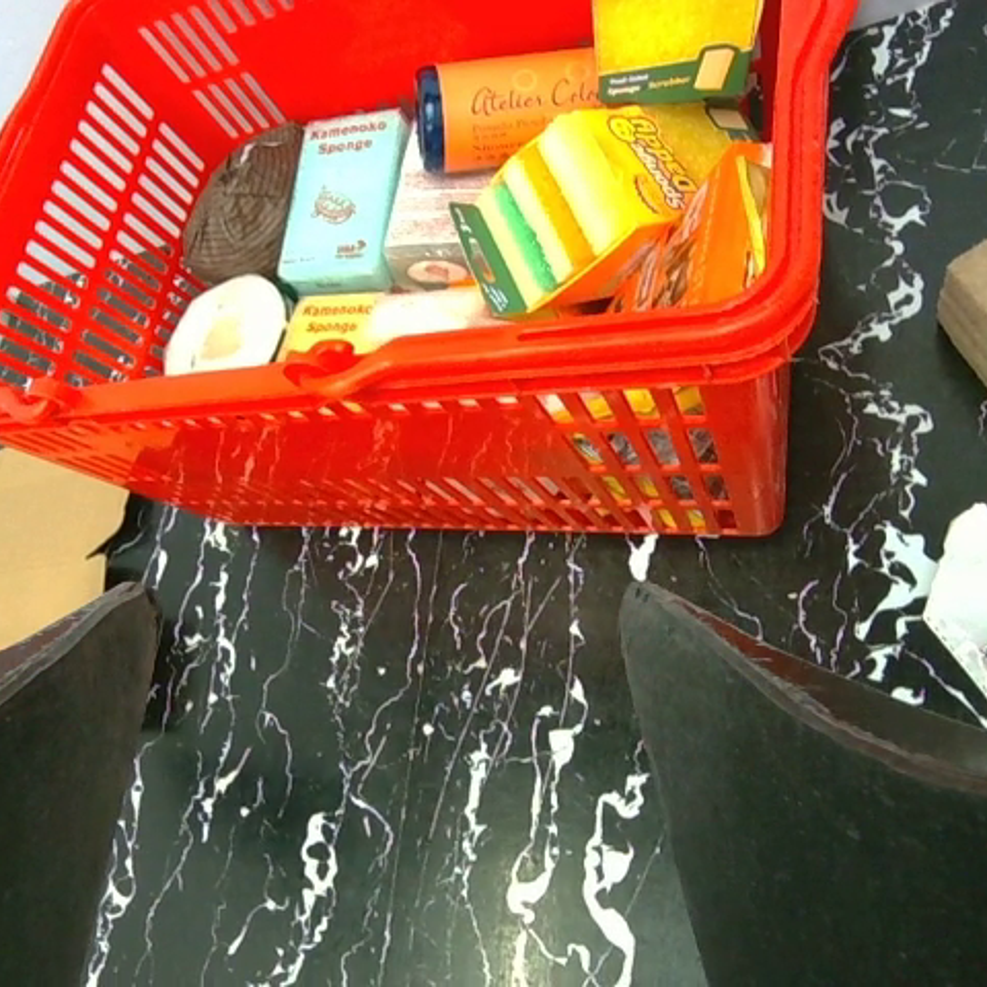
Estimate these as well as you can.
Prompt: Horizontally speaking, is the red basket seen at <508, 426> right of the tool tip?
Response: yes

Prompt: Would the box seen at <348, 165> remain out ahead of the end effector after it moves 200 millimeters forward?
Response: yes

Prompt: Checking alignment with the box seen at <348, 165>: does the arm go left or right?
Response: Left, judging by the image.

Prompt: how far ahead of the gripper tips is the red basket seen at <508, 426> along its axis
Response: About 139 millimeters.

